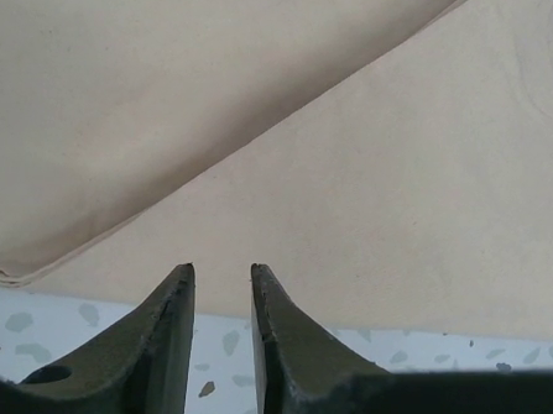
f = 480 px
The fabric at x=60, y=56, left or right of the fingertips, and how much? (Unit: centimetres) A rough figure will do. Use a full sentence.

For the fingers to line up with the fabric at x=60, y=56, the hand should shift 8 centimetres left.

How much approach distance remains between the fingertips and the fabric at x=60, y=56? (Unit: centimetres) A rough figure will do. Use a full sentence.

The fingertips would come level with the fabric at x=60, y=56 after a forward move of 11 centimetres.

